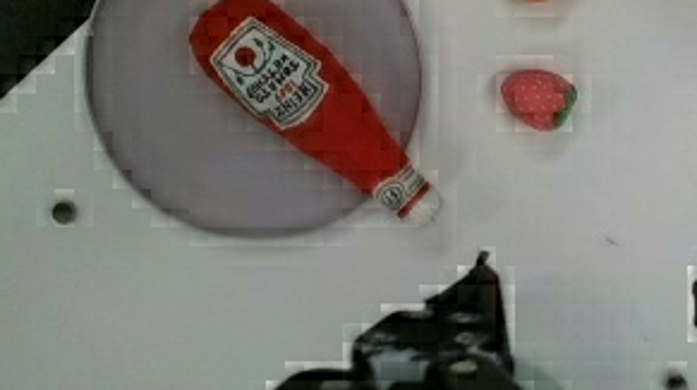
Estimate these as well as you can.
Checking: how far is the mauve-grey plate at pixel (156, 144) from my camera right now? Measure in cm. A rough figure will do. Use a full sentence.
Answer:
The z-distance from the camera to the mauve-grey plate at pixel (156, 144) is 53 cm.
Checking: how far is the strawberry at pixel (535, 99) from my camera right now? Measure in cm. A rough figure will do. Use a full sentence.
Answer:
The range from the camera to the strawberry at pixel (535, 99) is 53 cm.
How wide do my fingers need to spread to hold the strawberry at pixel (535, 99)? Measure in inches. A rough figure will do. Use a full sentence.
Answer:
Edge to edge, the strawberry at pixel (535, 99) spans 2 in.
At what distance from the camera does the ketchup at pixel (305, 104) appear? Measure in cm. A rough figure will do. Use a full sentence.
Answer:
The ketchup at pixel (305, 104) lies at roughly 49 cm from the camera.
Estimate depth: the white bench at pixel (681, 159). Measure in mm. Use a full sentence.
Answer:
Seen from the camera, the white bench at pixel (681, 159) lies at a depth of 552 mm.
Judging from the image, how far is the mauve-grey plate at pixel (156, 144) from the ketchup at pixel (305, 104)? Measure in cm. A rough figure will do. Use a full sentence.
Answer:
In the real scene, the mauve-grey plate at pixel (156, 144) and the ketchup at pixel (305, 104) are separated by 12 cm, point to point.
